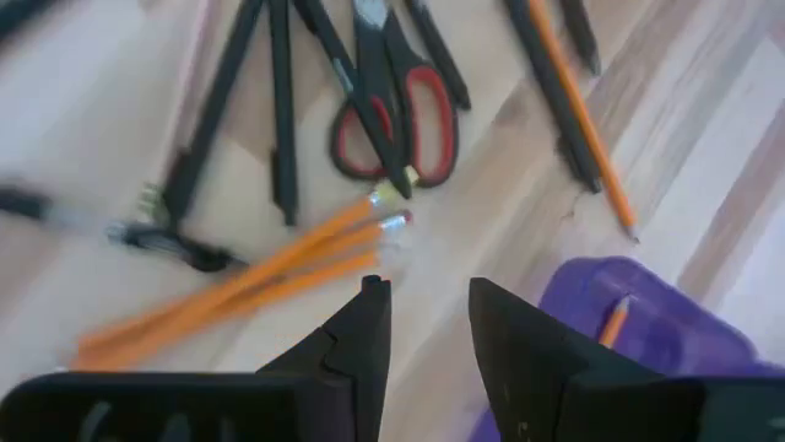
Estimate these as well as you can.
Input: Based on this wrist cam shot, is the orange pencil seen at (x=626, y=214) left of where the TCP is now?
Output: No.
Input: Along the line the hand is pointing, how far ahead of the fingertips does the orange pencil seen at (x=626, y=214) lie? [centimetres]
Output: Something like 15.0 centimetres.
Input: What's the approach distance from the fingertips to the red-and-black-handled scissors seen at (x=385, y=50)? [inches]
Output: 5.8 inches from the fingertips.
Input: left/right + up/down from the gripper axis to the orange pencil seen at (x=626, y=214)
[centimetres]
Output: To line the gripper up with the orange pencil seen at (x=626, y=214) in its own frame, it should move 14.1 centimetres to the right and 3.0 centimetres down.
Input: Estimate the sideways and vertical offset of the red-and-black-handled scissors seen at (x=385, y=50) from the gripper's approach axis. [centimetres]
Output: It's 1.6 centimetres to the left and 6.8 centimetres up.
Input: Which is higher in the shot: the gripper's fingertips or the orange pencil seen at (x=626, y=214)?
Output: The orange pencil seen at (x=626, y=214) is higher in the shot.
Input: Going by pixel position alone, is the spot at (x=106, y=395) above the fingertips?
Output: No.
